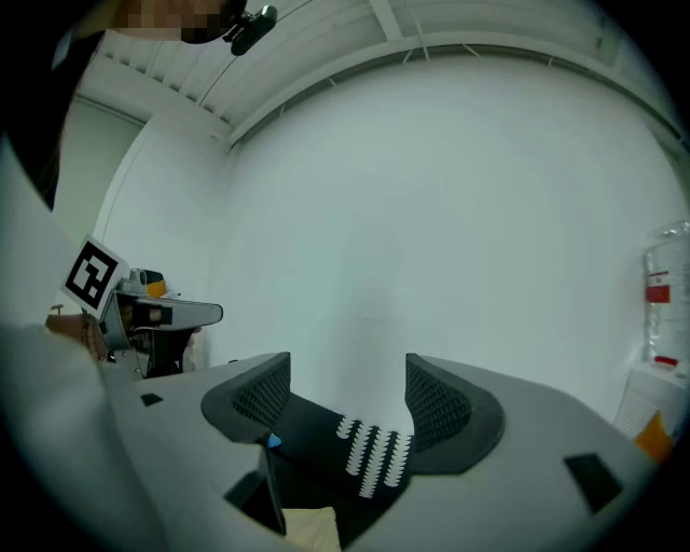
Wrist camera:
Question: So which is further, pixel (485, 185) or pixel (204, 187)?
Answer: Pixel (204, 187)

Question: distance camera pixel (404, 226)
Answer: 19.7 inches

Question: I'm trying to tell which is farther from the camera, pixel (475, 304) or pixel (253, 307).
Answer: Pixel (253, 307)

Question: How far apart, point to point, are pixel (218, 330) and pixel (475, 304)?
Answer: 55.8 inches

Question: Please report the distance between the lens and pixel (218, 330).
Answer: 37.2 inches

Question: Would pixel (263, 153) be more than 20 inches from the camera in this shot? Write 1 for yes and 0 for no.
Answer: 1

